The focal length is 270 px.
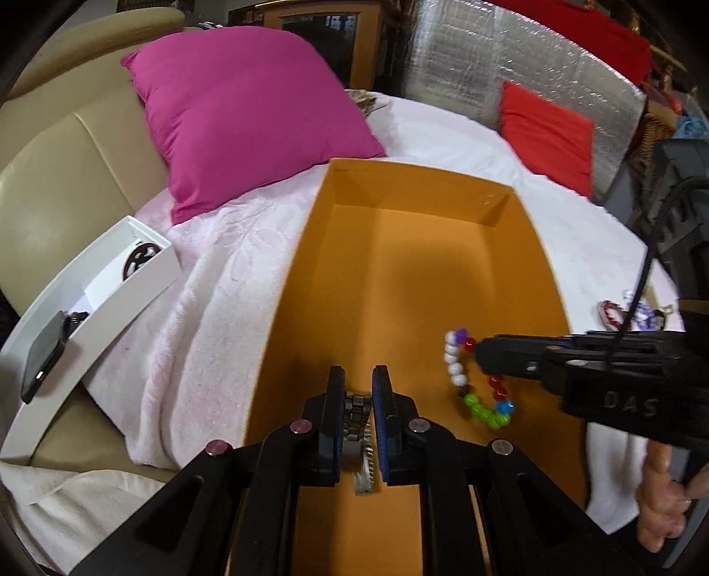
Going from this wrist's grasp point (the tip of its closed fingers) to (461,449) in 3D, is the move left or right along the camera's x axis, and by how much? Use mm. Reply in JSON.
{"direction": "right", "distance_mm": 33}

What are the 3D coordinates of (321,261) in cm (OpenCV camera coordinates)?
(-2.9, -3.8, 23.8)

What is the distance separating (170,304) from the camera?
0.213m

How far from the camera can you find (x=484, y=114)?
0.767 meters

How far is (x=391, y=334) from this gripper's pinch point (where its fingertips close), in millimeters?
75

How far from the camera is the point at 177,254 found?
24.9 cm

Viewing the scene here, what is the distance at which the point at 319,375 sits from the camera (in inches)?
7.06

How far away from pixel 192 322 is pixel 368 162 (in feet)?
0.728

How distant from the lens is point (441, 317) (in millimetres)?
209

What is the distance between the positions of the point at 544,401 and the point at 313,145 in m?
0.411

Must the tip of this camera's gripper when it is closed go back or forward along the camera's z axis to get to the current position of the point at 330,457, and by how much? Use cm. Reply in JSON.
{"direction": "back", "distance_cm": 6.2}

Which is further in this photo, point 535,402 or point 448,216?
point 448,216

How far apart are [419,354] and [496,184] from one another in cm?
19.1

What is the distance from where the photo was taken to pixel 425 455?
0.064 metres

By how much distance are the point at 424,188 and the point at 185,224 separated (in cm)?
28.4

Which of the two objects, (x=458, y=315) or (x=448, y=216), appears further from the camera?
(x=448, y=216)

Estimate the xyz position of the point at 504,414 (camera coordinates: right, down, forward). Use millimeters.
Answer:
(100, 73, 151)

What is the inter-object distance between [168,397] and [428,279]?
0.788 feet

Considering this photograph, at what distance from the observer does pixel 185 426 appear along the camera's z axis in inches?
6.40

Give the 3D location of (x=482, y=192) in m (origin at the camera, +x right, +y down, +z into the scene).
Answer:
(0.135, -0.117, 0.246)

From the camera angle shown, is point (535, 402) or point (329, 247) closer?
point (535, 402)

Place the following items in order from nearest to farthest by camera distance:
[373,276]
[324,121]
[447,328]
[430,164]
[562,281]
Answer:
1. [447,328]
2. [373,276]
3. [562,281]
4. [324,121]
5. [430,164]

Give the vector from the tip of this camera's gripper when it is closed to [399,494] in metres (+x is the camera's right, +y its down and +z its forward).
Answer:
(0.028, 0.083, 0.007)

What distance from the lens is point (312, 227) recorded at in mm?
208

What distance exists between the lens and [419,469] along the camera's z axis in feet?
0.211

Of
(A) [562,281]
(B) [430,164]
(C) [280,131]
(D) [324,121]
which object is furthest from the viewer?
(B) [430,164]

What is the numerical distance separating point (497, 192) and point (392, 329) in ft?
0.611
